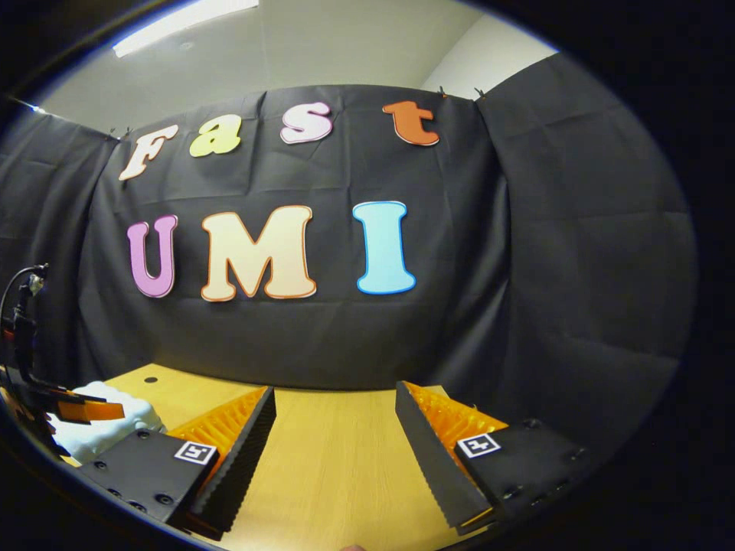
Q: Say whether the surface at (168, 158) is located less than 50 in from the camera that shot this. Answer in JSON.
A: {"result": true}
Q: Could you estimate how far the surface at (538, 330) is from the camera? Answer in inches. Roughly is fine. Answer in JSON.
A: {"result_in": 25}
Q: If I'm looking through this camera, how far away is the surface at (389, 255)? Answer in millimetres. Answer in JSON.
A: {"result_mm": 710}
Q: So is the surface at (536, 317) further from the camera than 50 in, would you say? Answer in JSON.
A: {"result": false}
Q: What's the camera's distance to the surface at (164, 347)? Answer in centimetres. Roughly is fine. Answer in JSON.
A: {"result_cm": 60}
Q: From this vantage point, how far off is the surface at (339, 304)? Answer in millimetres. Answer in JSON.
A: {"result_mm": 688}
